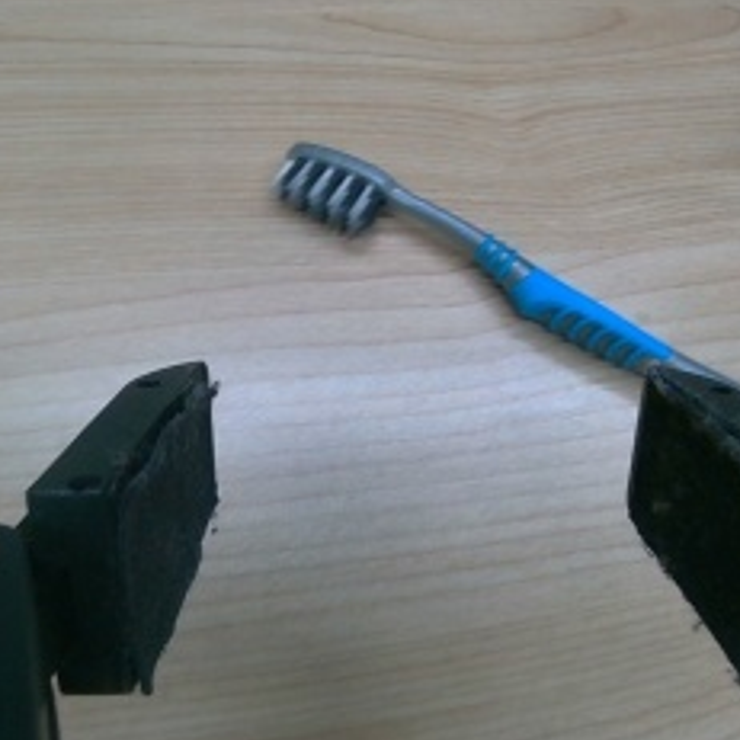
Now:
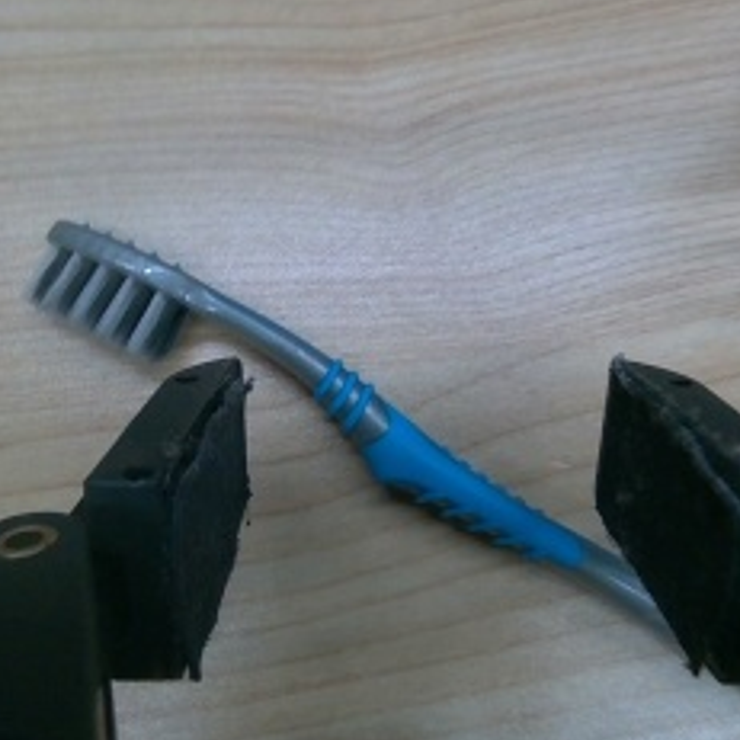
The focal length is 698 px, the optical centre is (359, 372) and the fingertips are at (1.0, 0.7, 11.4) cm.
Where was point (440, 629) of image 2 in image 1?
[563, 418]
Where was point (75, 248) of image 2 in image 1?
[310, 156]
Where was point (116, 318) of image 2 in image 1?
[339, 200]
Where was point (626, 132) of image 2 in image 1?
[664, 132]
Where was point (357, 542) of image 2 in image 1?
[504, 359]
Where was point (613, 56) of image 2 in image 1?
[651, 90]
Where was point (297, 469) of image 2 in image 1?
[457, 312]
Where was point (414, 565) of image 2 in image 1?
[545, 375]
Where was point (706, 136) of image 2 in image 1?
[716, 137]
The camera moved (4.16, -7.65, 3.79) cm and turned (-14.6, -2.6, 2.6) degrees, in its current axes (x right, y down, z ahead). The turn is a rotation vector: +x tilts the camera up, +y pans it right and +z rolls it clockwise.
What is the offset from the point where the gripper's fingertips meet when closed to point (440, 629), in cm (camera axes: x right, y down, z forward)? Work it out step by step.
Same point in image 1: (563, 418)
Lens distortion: small
With the camera's turn undone = (563, 418) rotated by (14.6, 2.6, -2.6) degrees = (600, 227)
Shift in y = 227 - 629 = -402 px
Pixels from centre = 227 - 372 = -145 px
Depth = (focal length * move down - pixels from centre * move ahead) / shift = (698 * (-7.65) - (-145) * 3.79) / (-402) = (-5339.7 - (-549.55)) / (-402) = -4790.15 / (-402) = 11.9 cm
Right of the camera = (x - centre x) * depth / focal length = (440 - 359) * 11.9 / 698 = 1.4 cm
Down from the camera = (y - centre y) * depth / focal length = (629 - 372) * 11.9 / 698 = 4.4 cm
Offset = (right, down, depth) - fingertips = (1.4, 4.4, 11.9) - (1.0, 0.7, 11.4) = (0.4, 3.7, 0.5) cm
Would closing now pinch that exact spot? no
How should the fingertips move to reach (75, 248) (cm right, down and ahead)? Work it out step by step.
Same point in image 1: (310, 156)
Lens distortion: small
With the camera's turn undone = (310, 156) rotated by (14.6, 2.6, -2.6) degrees = (323, -58)
Shift in y = -58 - 248 = -306 px
Pixels from centre = -58 - 372 = -430 px
Depth = (focal length * move down - pixels from centre * move ahead) / shift = (698 * (-7.65) - (-430) * 3.79) / (-306) = (-5339.7 - (-1629.7)) / (-306) = -3710 / (-306) = 12.1 cm
Right of the camera = (x - centre x) * depth / focal length = (75 - 359) * 12.1 / 698 = -4.9 cm
Down from the camera = (y - centre y) * depth / focal length = (248 - 372) * 12.1 / 698 = -2.1 cm
Offset = (right, down, depth) - fingertips = (-4.9, -2.1, 12.1) - (1.0, 0.7, 11.4) = (-5.9, -2.8, 0.7) cm
Would closing now pinch that exact spot? no
